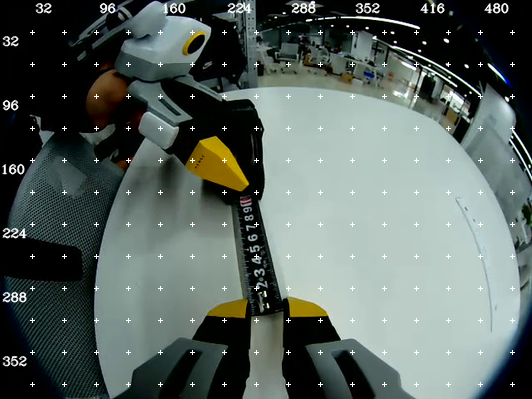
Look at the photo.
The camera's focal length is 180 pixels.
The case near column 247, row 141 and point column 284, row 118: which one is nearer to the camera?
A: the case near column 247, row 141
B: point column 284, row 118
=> A
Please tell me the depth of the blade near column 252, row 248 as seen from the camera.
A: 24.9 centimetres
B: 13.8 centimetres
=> B
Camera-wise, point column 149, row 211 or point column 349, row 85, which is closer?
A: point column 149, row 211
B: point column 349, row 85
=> A
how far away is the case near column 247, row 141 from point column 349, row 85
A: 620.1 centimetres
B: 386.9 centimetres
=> B
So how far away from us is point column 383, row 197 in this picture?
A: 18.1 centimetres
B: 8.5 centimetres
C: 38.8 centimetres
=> A
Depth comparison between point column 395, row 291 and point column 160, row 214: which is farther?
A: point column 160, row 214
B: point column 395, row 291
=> A
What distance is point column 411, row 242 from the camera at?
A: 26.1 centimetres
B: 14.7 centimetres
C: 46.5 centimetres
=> B
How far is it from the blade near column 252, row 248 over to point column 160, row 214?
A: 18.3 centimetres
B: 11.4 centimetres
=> B
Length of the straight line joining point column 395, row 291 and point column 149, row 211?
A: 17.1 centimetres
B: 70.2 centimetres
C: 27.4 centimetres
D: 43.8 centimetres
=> C
